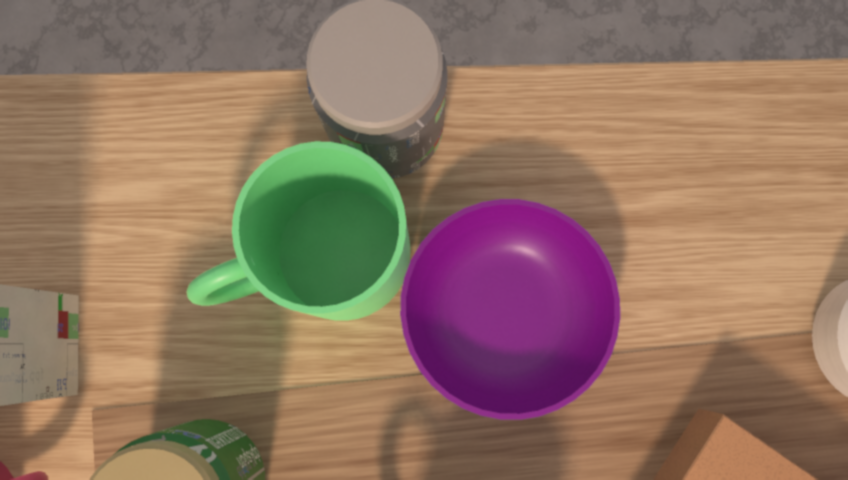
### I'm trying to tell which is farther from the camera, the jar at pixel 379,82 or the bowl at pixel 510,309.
the bowl

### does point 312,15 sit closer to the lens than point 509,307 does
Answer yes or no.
no

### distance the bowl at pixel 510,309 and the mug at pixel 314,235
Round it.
12 cm

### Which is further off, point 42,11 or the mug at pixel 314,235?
point 42,11

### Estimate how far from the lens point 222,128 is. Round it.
46 cm

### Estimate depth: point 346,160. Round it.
37 cm

